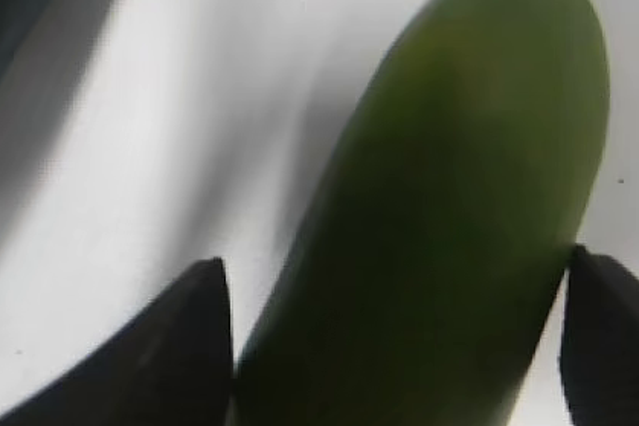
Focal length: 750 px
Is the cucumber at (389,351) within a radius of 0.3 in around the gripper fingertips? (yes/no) no
